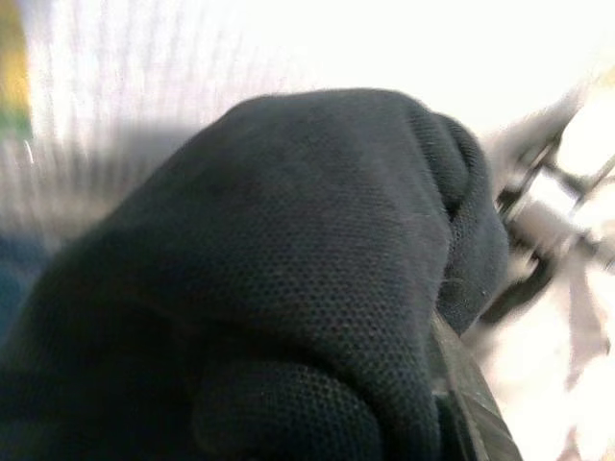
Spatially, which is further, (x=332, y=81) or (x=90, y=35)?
(x=332, y=81)

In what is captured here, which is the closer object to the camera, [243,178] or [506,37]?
[243,178]

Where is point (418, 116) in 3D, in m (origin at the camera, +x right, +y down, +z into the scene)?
(0.026, -0.028, 0.096)

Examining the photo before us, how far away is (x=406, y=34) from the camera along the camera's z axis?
187 mm

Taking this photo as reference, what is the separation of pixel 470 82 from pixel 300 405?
0.23 meters

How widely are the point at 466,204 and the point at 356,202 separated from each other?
4.6cm

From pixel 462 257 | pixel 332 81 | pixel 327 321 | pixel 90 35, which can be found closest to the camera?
pixel 327 321

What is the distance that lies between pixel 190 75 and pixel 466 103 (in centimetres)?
16.5

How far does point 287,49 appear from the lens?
0.564ft

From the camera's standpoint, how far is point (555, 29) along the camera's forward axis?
0.23 m

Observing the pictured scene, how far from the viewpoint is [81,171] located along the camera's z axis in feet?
0.60

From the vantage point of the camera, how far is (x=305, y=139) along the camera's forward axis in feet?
0.23

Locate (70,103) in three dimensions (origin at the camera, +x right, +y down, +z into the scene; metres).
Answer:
(-0.097, -0.051, 0.157)

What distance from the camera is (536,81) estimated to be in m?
0.26

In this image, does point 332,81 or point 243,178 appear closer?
point 243,178

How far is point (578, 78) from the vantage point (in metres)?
0.27

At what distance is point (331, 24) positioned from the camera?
171 millimetres

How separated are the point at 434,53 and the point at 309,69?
69 mm

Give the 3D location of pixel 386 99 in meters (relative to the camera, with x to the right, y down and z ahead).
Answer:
(0.018, -0.030, 0.091)

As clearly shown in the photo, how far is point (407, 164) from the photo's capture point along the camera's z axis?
83mm

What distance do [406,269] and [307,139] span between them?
0.03m

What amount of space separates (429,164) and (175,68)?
0.389ft

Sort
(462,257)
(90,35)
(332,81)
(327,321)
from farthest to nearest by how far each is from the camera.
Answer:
(332,81) > (90,35) > (462,257) > (327,321)
